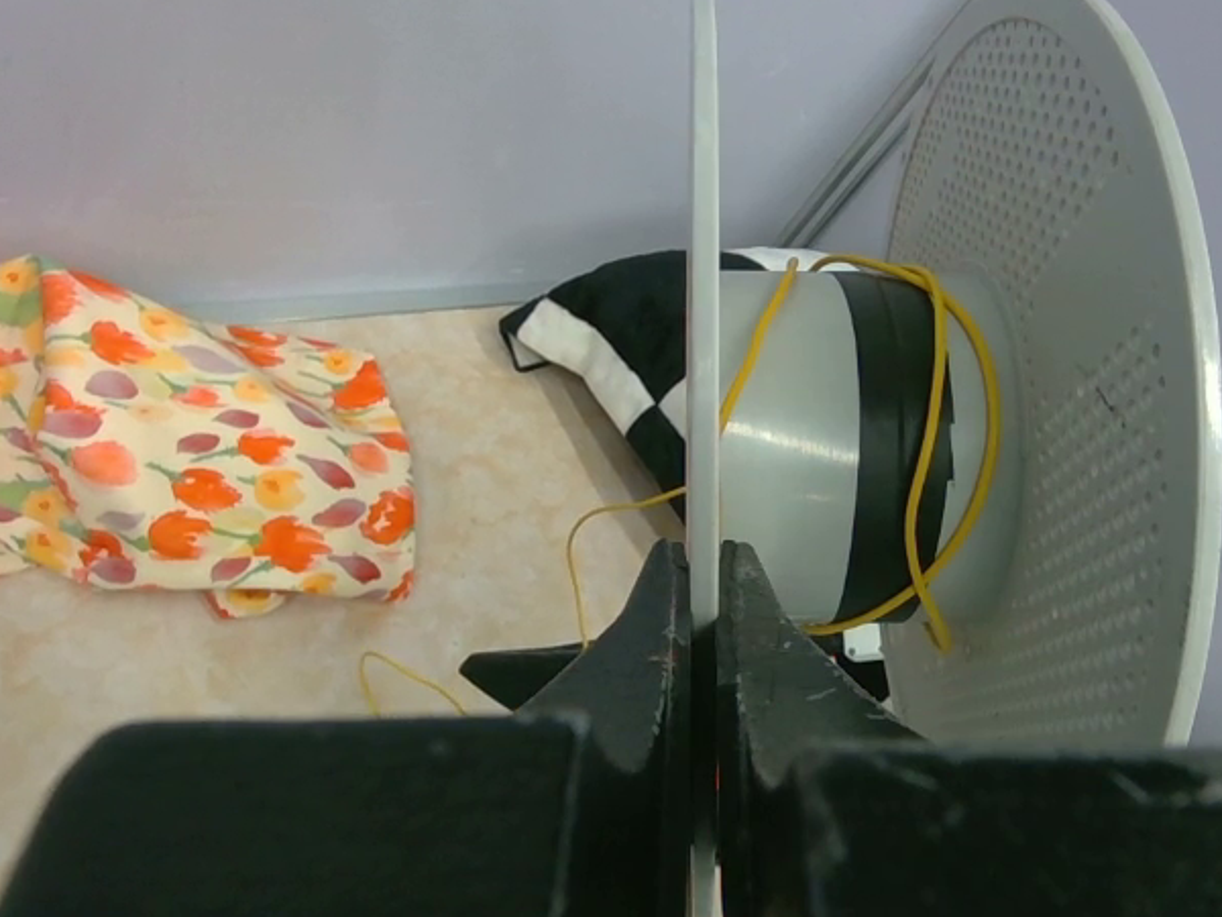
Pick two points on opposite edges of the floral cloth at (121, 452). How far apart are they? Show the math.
True size ≈ 18.3 cm
Endpoints: (116, 587), (129, 291)
Apparent size = √((129 - 116)² + (587 - 291)²) = 296 px
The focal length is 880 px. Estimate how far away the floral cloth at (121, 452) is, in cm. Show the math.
Distance = focal length × true size / apparent size = 880 × 18.3 / 296 = 54.4 cm
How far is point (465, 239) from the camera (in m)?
0.79
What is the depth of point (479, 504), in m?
0.70
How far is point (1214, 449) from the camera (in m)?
0.11
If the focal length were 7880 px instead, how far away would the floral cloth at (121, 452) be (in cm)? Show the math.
Distance = focal length × true size / apparent size = 7880 × 18.3 / 296 = 487.2 cm
